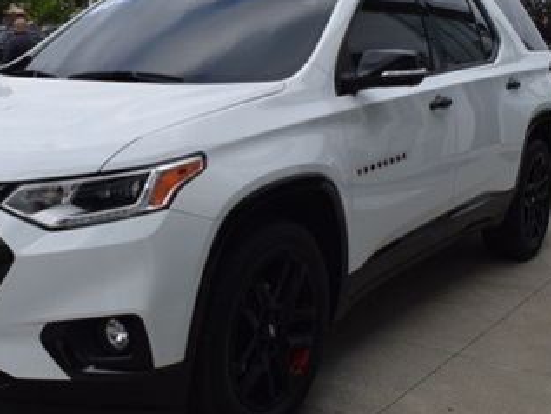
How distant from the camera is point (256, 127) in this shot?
3.49 metres

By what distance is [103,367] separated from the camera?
3.07 meters

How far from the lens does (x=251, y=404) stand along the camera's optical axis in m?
3.58

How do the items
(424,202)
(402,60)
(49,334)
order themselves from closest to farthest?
1. (49,334)
2. (402,60)
3. (424,202)

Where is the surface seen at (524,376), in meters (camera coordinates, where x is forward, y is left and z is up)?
(4.49, -1.10, -0.75)

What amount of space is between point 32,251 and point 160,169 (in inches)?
18.9

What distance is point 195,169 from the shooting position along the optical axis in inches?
125

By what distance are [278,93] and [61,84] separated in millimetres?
969

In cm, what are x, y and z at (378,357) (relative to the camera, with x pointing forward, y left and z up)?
(467, -48, -70)

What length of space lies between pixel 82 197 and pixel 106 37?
1.72 metres

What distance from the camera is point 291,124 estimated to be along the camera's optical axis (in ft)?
12.0

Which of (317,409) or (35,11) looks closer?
(317,409)

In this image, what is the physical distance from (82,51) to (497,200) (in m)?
2.66

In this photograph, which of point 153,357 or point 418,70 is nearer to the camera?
point 153,357

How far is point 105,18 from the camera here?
188 inches

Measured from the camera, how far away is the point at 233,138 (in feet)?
11.0

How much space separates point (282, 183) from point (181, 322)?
0.69 metres

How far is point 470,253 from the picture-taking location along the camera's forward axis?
22.0ft

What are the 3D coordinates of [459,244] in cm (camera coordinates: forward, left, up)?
(694, -128, -26)

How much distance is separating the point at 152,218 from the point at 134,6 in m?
2.05

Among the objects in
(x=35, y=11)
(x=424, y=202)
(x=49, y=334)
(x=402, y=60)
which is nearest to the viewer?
(x=49, y=334)

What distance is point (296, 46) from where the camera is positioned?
4081 mm
